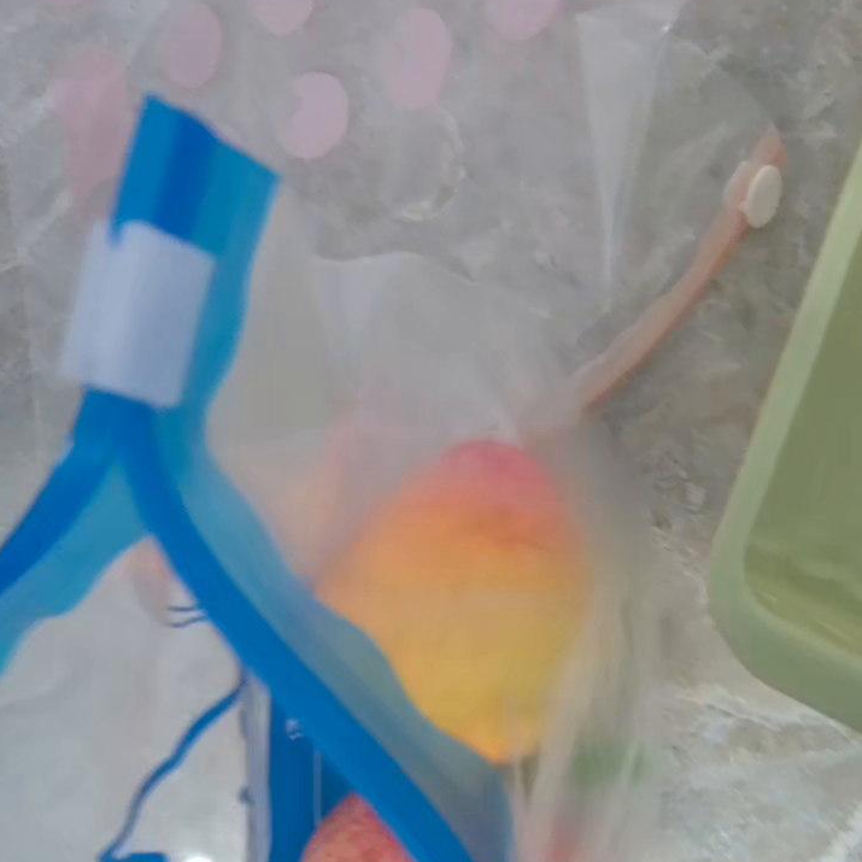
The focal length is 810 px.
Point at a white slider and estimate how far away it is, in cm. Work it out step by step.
Location: (138, 315)
Edges: (77, 296), (199, 328)
Size in the image = sqrt((199 - 77)^2 + (328 - 296)^2) = 126 px
Physical size: about 1.2 cm
Depth = focal length * physical size / size in the image = 810 * 1.2 / 126 = 7.7 cm
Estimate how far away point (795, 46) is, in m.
0.248
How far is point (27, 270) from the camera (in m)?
0.267
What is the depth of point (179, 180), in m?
0.083
